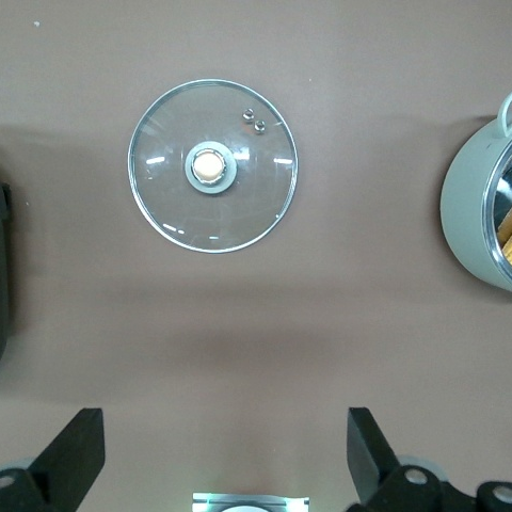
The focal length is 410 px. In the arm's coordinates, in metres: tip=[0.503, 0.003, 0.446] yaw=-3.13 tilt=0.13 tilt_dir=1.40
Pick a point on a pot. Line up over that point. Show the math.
Pot: pixel (474, 213)
Where the gripper would land: (253, 238)
Error right in the image ≈ 0.266 m
Error up in the image ≈ 0.042 m
Image right, in the arm's axes = (cos(yaw), sin(yaw)) = (cos(-3.13), sin(-3.13)) = (-1.000, -0.012)
Image up, in the arm's axes = (-sin(yaw), cos(yaw)) = (0.012, -1.000)
Move = error right × image right + error up × image up = 0.266 × (-1.000, -0.012) + 0.042 × (0.012, -1.000) = (-0.265, -0.045) m
Goal = tip + move = (0.503, 0.003) + (-0.265, -0.045) = (0.238, -0.042) m
Length of the move = √((-0.265)² + (-0.045)²) = 0.269 m
Lined up already (within 0.02 m)? 0.269 ≥ 0.02, so no
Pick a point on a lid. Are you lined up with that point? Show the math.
Lid: pixel (211, 164)
Where the gripper would land: (253, 238)
Error right in the image ≈ -0.050 m
Error up in the image ≈ 0.104 m
Image right, in the arm's axes = (cos(yaw), sin(yaw)) = (cos(-3.13), sin(-3.13)) = (-1.000, -0.012)
Image up, in the arm's axes = (-sin(yaw), cos(yaw)) = (0.012, -1.000)
Move = error right × image right + error up × image up = -0.050 × (-1.000, -0.012) + 0.104 × (0.012, -1.000) = (0.051, -0.103) m
Goal = tip + move = (0.503, 0.003) + (0.051, -0.103) = (0.554, -0.100) m
Length of the move = √(0.051² + (-0.103)²) = 0.115 m
Lined up (within 0.02 m)? 0.115 ≥ 0.02, so no
